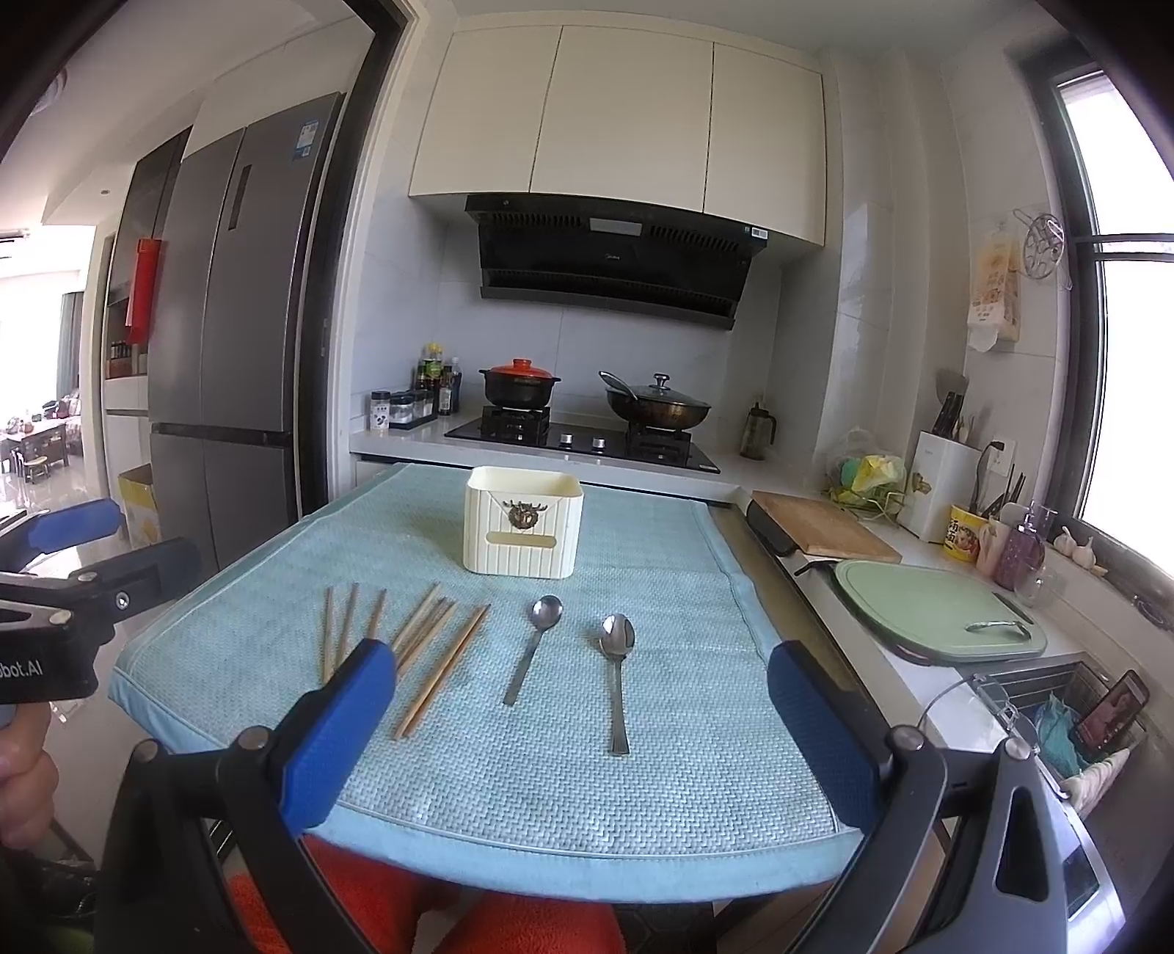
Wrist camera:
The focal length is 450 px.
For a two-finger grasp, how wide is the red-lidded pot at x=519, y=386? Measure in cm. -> Somewhere near 20.7 cm.
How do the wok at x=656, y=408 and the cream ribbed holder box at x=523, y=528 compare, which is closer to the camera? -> The cream ribbed holder box is nearer the lens.
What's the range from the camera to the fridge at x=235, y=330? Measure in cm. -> Depth: 96.1 cm.
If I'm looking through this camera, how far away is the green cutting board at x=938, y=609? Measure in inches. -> It's roughly 19.0 in from the lens.
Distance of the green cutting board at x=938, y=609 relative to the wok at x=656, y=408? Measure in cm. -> About 88.4 cm apart.
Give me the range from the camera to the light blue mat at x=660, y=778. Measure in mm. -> About 323 mm from the camera.
